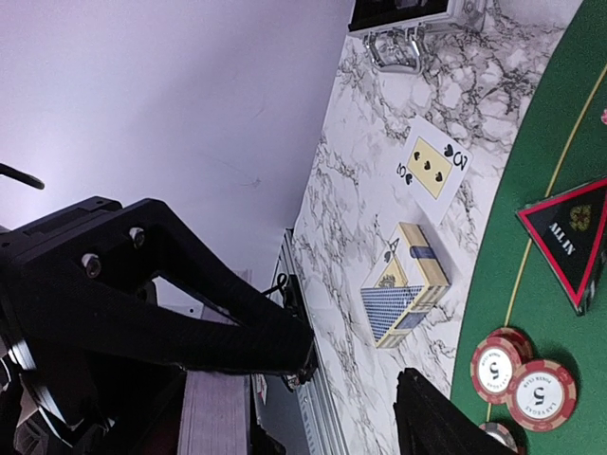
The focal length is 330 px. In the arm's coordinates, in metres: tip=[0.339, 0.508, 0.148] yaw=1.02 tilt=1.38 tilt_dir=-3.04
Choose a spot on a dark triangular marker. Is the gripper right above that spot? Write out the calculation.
Dark triangular marker: at (565, 223)
Where the gripper would land: (299, 390)
Offset right in the image ≈ 0.038 m
Offset up in the image ≈ 0.057 m
Image right, in the arm's axes = (cos(yaw), sin(yaw)) = (cos(1.02), sin(1.02)) = (0.523, 0.852)
Image up, in the arm's axes = (-sin(yaw), cos(yaw)) = (-0.852, 0.523)
Move = offset right · image right + offset up · image up = 0.038 · (0.523, 0.852) + 0.057 · (-0.852, 0.523) = (-0.029, 0.062) m
Target = tip + move = (0.339, 0.508) + (-0.029, 0.062) = (0.310, 0.570) m
Length of the move = √((-0.029)² + 0.062²) = 0.068 m
Lined up (within 0.02 m)? 0.068 ≥ 0.02, so no
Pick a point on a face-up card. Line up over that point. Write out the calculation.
Face-up card: at (432, 166)
Where the gripper would land: (299, 390)
Offset right in the image ≈ -0.058 m, after correcting for the viewing angle (in raw pixels, the point is right of the landing spot)
Offset up in the image ≈ 0.153 m
Image right, in the arm's axes = (cos(yaw), sin(yaw)) = (cos(1.02), sin(1.02)) = (0.523, 0.852)
Image up, in the arm's axes = (-sin(yaw), cos(yaw)) = (-0.852, 0.523)
Move = offset right · image right + offset up · image up = -0.058 · (0.523, 0.852) + 0.153 · (-0.852, 0.523) = (-0.161, 0.031) m
Target = tip + move = (0.339, 0.508) + (-0.161, 0.031) = (0.178, 0.539) m
Length of the move = √((-0.161)² + 0.031²) = 0.164 m
Lined up before the move (within 0.02 m)? 0.164 ≥ 0.02, so no
